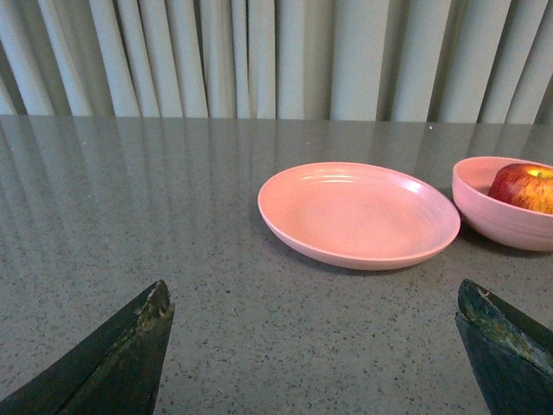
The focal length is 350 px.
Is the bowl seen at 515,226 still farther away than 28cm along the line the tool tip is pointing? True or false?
false
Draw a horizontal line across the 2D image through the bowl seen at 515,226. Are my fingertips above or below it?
The fingertips appear below the bowl seen at 515,226 in the 2D image.
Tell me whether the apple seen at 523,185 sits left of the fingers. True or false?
false
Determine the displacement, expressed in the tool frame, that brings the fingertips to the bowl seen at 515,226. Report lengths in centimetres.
It's 19.0cm right, 8.3cm down and 16.2cm forward.
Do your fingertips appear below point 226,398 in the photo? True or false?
False.
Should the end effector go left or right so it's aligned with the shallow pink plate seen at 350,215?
right
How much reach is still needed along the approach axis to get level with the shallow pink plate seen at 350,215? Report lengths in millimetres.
Roughly 237mm ahead of the tips.
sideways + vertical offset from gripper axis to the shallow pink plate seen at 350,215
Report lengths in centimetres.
It's 7.0cm right and 11.6cm down.
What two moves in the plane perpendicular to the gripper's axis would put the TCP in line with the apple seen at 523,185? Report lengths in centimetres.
Move 21.6cm right and 6.5cm down.
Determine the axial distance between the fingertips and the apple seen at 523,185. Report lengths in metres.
Looks like 0.203m.
